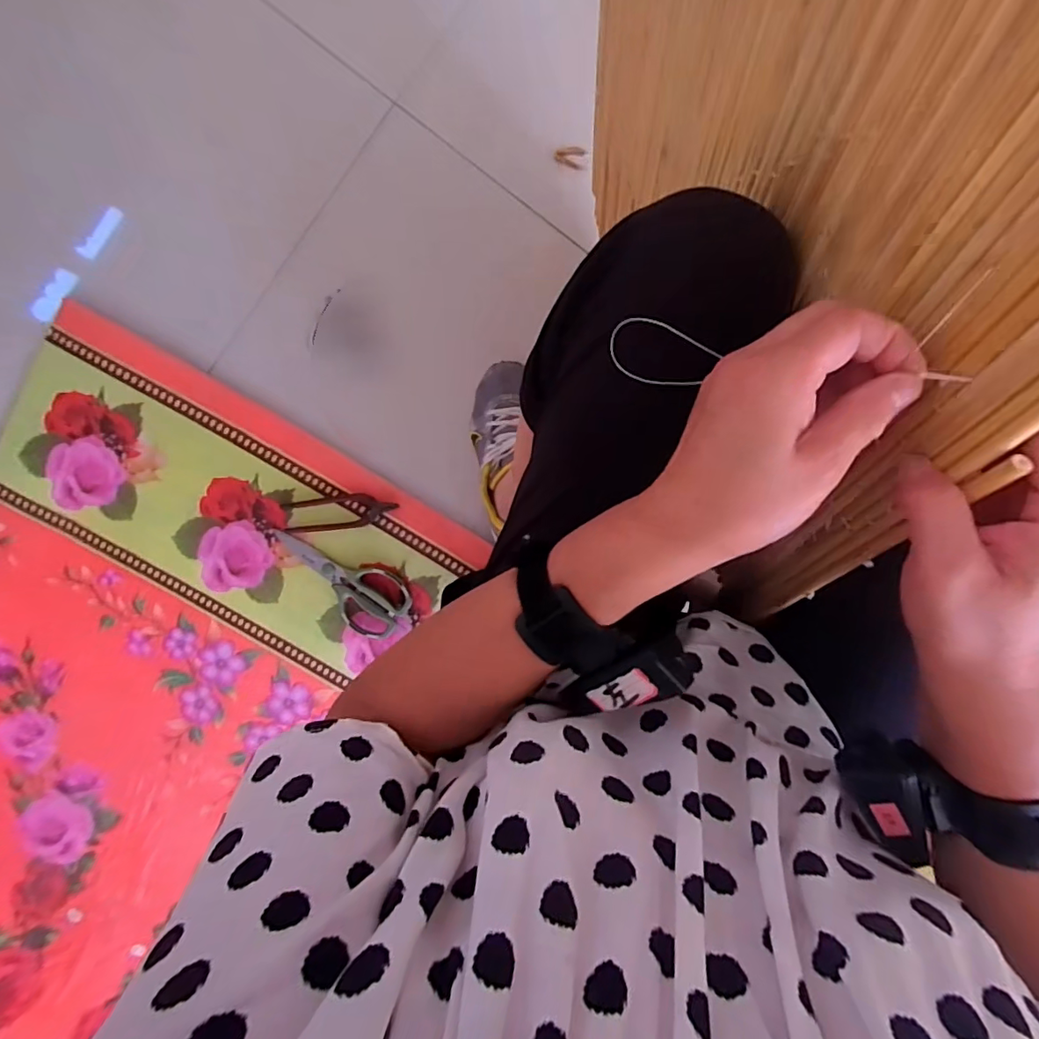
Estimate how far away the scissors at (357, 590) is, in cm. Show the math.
Edges: (277, 538), (410, 588)
Real size across the view ≈ 20.1 cm
Apparent size = √((410 − 277)² + (588 − 538)²) = 142 px
Focal length ≈ 530 px
Distance = focal length × real size ÷ apparent size = 530 × 20.1 ÷ 142 = 75.0 cm
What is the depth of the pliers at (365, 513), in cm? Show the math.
Edges: (279, 529), (398, 505)
Real size across the view ≈ 17.2 cm
Apparent size = √((398 − 279)² + (529 − 505)²) = 121 px
Distance = focal length × real size ÷ apparent size = 530 × 17.2 ÷ 121 = 75.3 cm
